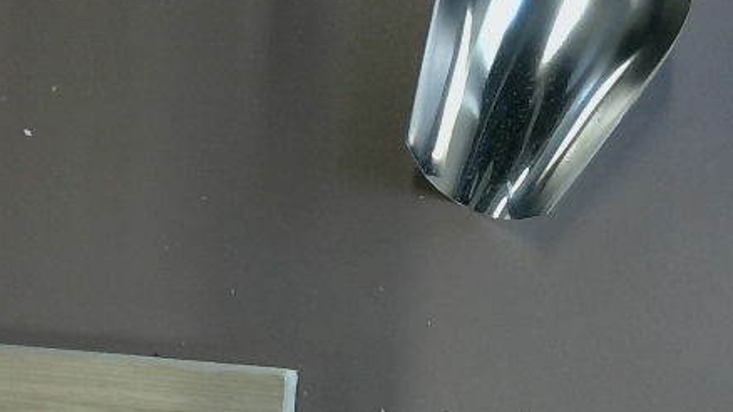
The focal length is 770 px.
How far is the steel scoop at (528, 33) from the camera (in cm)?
30.9
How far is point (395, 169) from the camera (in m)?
0.348
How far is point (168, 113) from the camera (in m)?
0.353
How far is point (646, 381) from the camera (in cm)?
34.5
